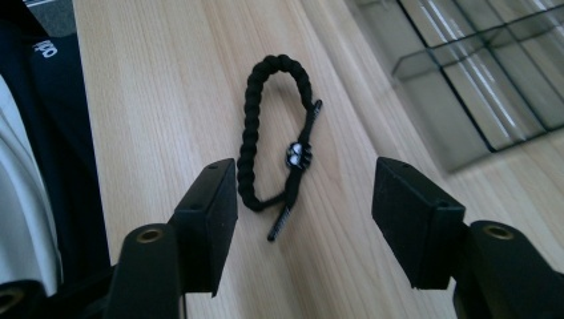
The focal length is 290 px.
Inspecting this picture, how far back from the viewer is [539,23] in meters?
0.184

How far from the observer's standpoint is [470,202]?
152 millimetres

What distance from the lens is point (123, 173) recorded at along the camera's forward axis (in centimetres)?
15.7

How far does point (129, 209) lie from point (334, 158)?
4.42 inches

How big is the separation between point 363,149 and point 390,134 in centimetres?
1.8

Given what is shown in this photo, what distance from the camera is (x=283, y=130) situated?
16.4 cm

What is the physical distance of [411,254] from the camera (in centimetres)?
7.7

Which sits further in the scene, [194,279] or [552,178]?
[552,178]

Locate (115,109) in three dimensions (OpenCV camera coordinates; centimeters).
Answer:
(-9.8, -2.9, 16.9)

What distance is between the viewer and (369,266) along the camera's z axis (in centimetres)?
14.3

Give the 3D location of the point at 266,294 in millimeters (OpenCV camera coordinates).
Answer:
(-7, 65, 139)

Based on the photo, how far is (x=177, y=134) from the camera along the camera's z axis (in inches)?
6.45

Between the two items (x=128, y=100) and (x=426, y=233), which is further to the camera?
(x=128, y=100)

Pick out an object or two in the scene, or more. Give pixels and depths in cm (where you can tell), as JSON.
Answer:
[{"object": "bracelet", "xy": [273, 125]}, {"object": "box", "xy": [479, 80], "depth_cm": 17.4}]

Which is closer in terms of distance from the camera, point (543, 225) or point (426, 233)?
point (426, 233)

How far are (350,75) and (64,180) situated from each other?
196 mm

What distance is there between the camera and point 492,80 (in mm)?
174

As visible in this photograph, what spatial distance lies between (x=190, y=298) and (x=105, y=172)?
8.2 centimetres
